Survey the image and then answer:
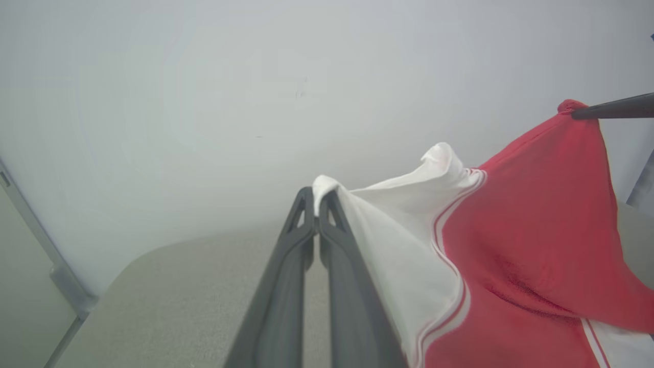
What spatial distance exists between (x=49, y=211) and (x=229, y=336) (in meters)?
0.67

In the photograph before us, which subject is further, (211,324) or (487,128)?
(487,128)

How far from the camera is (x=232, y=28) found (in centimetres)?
51.2

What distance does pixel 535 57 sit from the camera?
615 mm

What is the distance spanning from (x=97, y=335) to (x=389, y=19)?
765 mm

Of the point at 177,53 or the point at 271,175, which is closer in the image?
the point at 177,53

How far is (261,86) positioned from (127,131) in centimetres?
32.7

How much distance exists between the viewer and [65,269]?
0.67m

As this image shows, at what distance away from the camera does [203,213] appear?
0.67m

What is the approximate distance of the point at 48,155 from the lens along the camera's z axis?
55.9 centimetres

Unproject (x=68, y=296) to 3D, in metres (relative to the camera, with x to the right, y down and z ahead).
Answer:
(-0.732, 0.349, 0.668)

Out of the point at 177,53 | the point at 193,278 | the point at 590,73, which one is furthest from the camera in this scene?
the point at 590,73

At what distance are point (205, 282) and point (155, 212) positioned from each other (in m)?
0.36

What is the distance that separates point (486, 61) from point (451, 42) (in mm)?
108

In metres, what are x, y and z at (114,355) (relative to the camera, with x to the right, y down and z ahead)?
(-0.274, 0.235, 0.305)

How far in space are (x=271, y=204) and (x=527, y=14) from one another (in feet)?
2.60

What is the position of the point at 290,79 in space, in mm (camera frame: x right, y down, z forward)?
(-79, -214, 565)

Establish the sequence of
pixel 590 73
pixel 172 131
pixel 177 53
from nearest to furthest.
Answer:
pixel 177 53, pixel 172 131, pixel 590 73

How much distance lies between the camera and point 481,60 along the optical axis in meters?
0.60

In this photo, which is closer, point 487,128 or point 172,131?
point 172,131

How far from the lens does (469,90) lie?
0.63m

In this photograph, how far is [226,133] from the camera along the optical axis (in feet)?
1.95

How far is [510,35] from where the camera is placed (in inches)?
23.07
